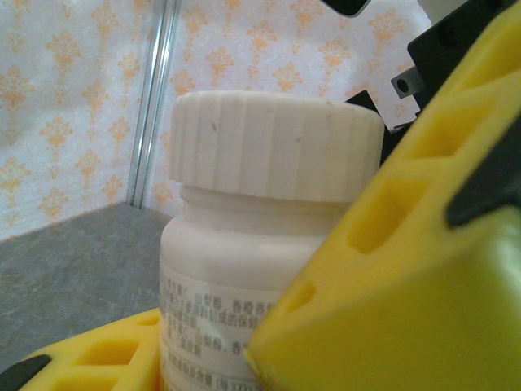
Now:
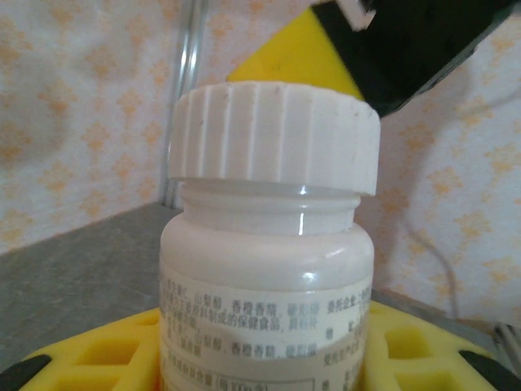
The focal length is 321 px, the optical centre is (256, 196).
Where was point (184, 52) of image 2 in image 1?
[156, 45]
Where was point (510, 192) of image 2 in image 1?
hidden
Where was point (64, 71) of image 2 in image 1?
[21, 58]
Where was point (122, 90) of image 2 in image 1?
[87, 82]
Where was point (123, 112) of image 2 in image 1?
[88, 106]
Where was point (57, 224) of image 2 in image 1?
[11, 225]
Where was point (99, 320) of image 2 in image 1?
[58, 333]
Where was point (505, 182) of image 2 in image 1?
hidden
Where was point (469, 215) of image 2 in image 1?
hidden
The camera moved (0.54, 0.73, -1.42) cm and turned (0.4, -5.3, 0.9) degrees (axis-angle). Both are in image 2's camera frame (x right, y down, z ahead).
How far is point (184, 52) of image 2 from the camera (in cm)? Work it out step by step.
Same point in image 1: (156, 45)
Lens distortion: small
Without the rotation = (156, 45) rotated by (-0.4, 5.3, -0.9) degrees = (186, 53)
Parallax in x = 186 - 184 = 2 px, too small to triangulate
Depth ≈ 66.9 cm
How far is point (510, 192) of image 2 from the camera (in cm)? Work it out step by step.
Same point in image 1: hidden, so can't triangulate
Depth ≈ 53.4 cm
